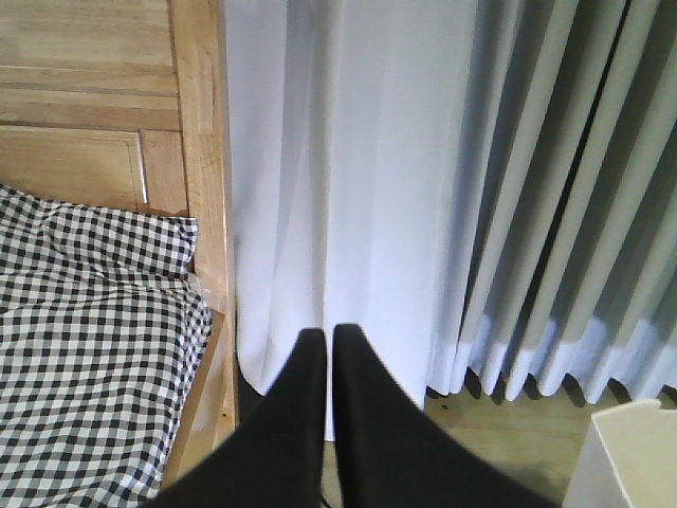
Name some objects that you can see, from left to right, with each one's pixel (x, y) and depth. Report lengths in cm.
- black white checkered blanket: [104, 330], 69.5 cm
- wooden bed frame: [120, 104], 78.9 cm
- white curtain: [489, 188], 107.4 cm

